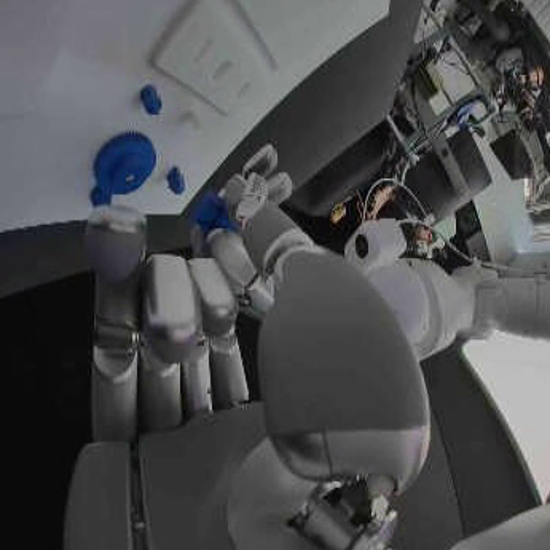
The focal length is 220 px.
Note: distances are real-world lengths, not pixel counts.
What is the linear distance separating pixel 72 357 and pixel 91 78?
0.54m

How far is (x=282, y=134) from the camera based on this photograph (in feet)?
1.10

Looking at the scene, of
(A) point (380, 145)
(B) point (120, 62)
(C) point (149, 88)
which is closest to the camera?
(B) point (120, 62)

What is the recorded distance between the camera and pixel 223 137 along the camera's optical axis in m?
0.24

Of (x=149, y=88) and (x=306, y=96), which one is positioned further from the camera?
(x=306, y=96)

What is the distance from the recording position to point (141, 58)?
9.9cm

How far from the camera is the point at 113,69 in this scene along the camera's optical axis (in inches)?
3.58

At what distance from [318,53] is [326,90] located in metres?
0.09

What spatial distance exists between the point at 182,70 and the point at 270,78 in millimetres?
104

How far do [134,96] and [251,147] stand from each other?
207 millimetres

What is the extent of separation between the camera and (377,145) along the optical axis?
1.17m

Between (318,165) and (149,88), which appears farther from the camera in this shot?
(318,165)

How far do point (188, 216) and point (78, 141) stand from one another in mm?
260

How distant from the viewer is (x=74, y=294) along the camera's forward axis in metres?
0.41

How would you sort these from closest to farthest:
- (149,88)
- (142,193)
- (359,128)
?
1. (149,88)
2. (142,193)
3. (359,128)

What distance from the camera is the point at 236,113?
8.43 inches

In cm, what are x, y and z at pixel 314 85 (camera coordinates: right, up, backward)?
(6.1, 21.1, -25.7)

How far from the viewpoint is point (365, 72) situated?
0.29m

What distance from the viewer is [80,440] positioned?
305 millimetres

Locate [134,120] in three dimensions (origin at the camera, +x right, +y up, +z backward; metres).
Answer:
(-0.112, 0.105, -0.136)

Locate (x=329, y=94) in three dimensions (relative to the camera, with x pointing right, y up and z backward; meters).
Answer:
(0.092, 0.229, -0.297)

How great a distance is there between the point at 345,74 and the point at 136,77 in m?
0.29

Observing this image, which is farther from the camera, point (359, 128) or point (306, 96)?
point (359, 128)
